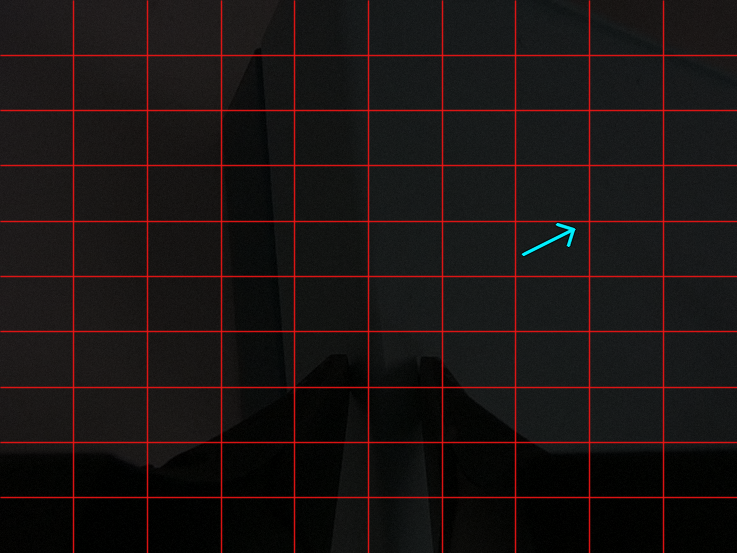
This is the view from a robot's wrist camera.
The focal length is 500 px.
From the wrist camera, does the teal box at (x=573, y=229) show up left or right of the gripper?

Right.

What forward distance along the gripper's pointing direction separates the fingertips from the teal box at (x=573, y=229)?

Roughly 84 millimetres.

